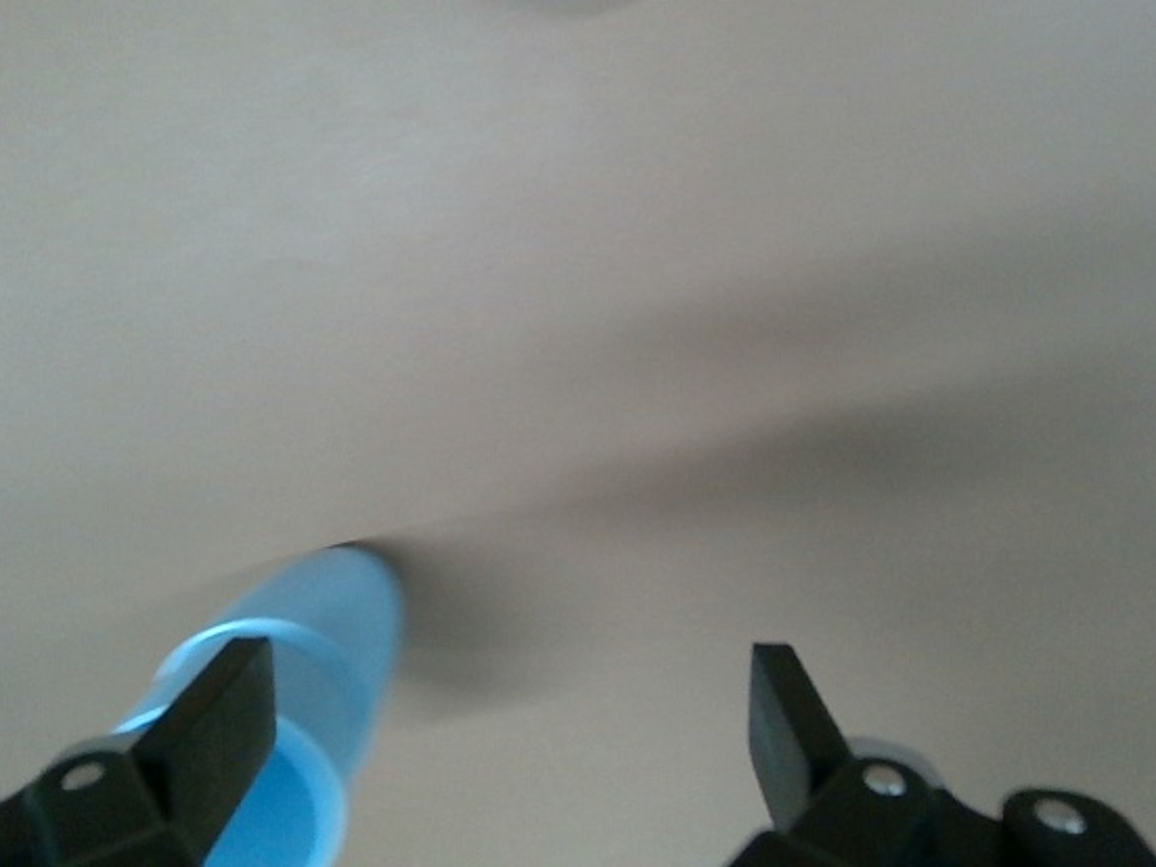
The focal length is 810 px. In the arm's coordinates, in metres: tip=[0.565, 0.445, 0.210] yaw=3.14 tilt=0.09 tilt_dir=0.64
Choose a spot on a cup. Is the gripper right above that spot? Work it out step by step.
Cup: at (306, 669)
Going straight down, the gripper lands at: (578, 418)
Error right in the picture ~ -0.085 m
Error up in the picture ~ -0.058 m
Picture right, in the arm's axes = (cos(yaw), sin(yaw)) = (cos(3.14), sin(3.14)) = (-1.000, 0.002)
Picture up, in the arm's axes = (-sin(yaw), cos(yaw)) = (-0.002, -1.000)
Move = error right * picture right + error up * picture up = -0.085 * (-1.000, 0.002) + (-0.058) * (-0.002, -1.000) = (0.085, 0.058) m
Goal = tip + move = (0.565, 0.445) + (0.085, 0.058) = (0.650, 0.503) m
Length of the move = sqrt(0.085**2 + 0.058**2) = 0.103 m
Lined up (within 0.02 m)? 0.103 >= 0.02, so no
